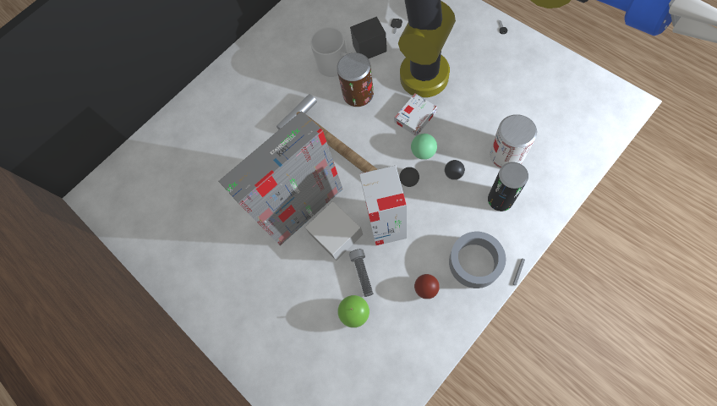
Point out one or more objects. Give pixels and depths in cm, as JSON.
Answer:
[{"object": "can", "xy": [512, 139], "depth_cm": 88.5}, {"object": "ball", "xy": [409, 177], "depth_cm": 95.4}, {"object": "box", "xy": [334, 230], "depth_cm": 91.9}]

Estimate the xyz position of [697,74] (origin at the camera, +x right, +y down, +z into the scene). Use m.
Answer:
(1.260, -0.475, 1.686)

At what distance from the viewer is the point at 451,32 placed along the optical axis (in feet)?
3.689

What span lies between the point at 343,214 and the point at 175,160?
0.445 m

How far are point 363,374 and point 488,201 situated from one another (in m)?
0.430

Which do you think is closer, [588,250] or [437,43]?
[437,43]

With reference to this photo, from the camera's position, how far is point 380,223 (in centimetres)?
82.5

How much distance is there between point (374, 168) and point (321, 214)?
15.8 centimetres

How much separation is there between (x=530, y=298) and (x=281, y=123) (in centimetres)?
97.5

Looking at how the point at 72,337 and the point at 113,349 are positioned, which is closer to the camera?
the point at 72,337

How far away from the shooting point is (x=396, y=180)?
0.781 meters

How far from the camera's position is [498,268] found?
862mm

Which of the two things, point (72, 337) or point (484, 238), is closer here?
point (72, 337)

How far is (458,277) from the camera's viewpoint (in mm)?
879

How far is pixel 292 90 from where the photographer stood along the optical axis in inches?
43.71

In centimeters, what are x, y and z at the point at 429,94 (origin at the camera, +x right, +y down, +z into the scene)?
(16.5, -25.1, 105.0)

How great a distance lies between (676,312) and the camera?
1.407 meters

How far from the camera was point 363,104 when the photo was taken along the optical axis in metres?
1.066
